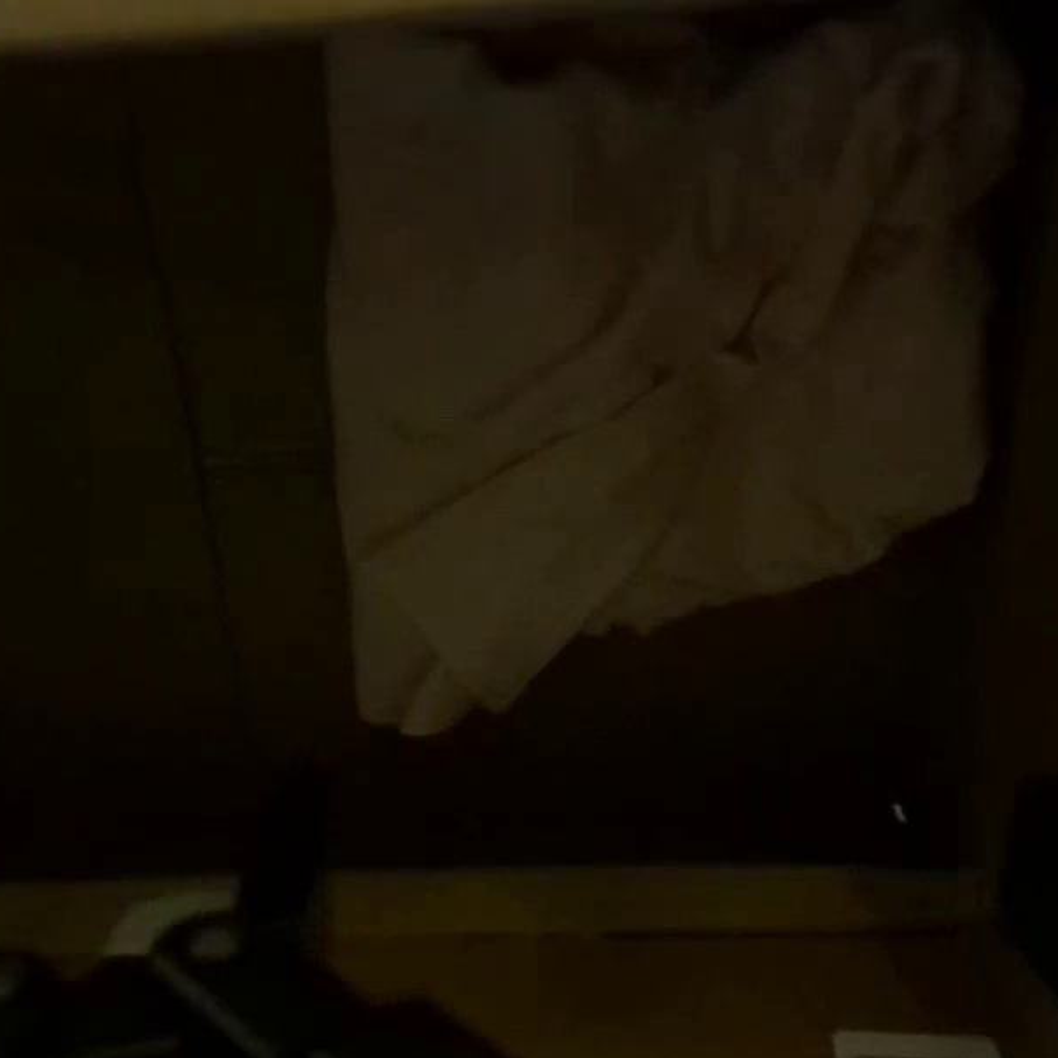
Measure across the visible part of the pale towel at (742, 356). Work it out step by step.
Actual span ≈ 21.7 cm
Opposite edges: (331, 382), (985, 342)
Apparent span = √((985 - 331)² + (382 - 342)²) = 655 px
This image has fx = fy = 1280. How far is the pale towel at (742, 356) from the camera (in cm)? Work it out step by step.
Depth = focal length · actual span / apparent span = 1280 · 21.7 / 655 = 42.4 cm
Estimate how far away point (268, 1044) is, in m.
0.099
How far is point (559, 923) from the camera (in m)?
0.475
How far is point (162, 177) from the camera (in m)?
0.441
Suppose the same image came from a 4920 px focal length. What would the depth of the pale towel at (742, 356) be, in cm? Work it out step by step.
Depth = focal length · actual span / apparent span = 4920 · 21.7 / 655 = 163.0 cm
